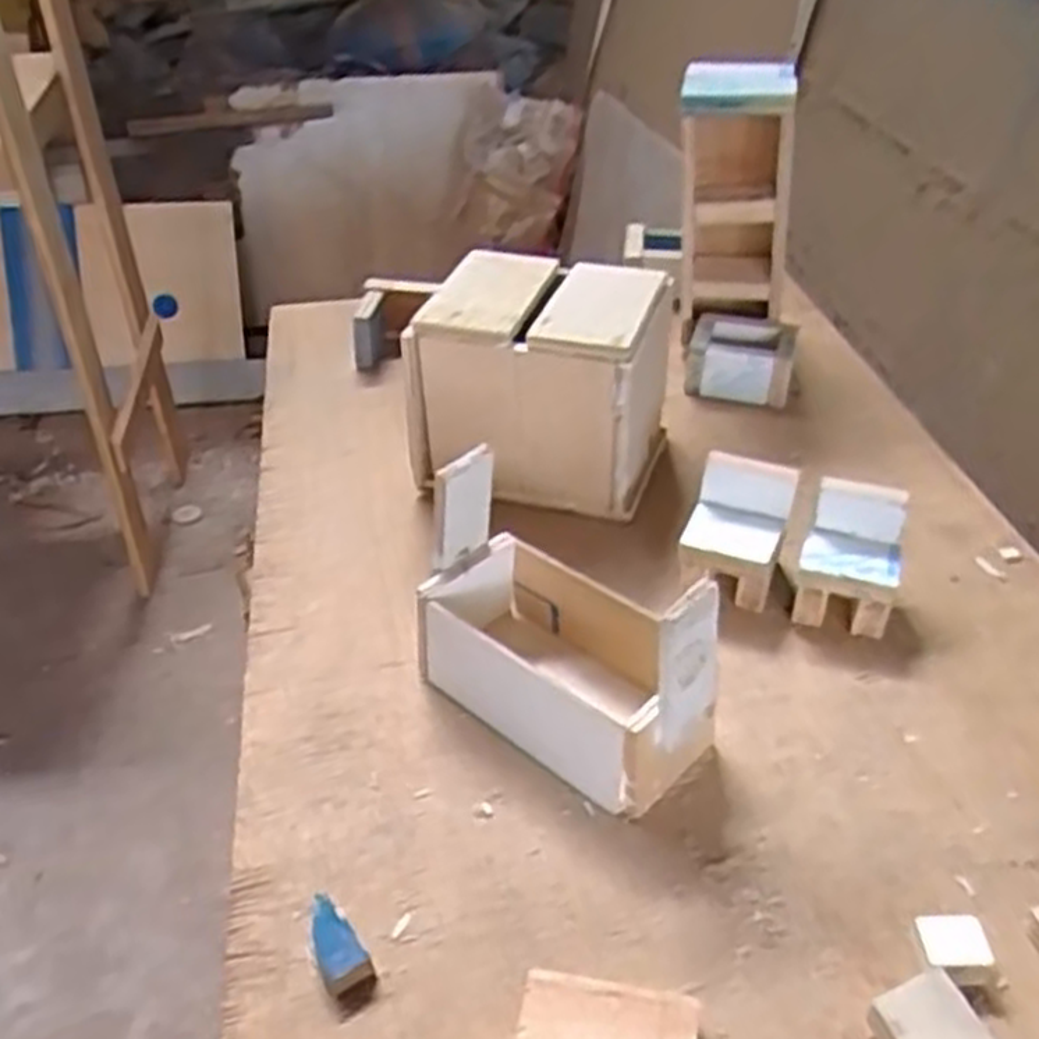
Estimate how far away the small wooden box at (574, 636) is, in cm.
56.6
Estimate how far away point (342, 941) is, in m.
0.469
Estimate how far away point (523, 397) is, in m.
0.708
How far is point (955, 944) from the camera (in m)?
0.461
